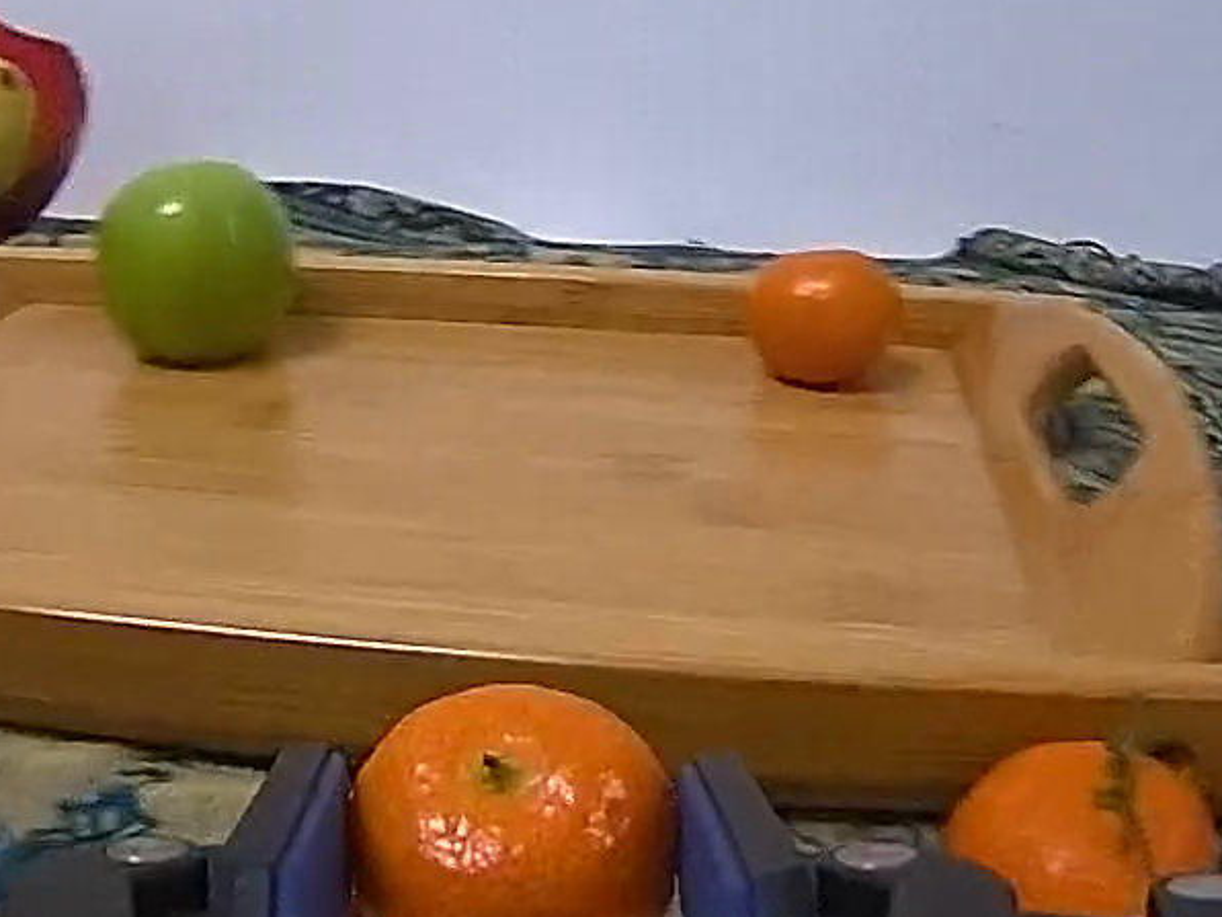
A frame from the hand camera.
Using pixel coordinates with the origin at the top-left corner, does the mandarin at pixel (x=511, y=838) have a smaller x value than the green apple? no
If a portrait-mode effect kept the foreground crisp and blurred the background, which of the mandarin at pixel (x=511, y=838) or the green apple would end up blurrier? the green apple
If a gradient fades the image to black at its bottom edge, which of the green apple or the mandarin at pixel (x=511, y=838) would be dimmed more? the mandarin
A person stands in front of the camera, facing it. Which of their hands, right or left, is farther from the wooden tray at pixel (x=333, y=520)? left
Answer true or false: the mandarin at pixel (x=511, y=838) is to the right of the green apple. true
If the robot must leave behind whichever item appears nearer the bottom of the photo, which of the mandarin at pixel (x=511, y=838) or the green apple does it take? the green apple
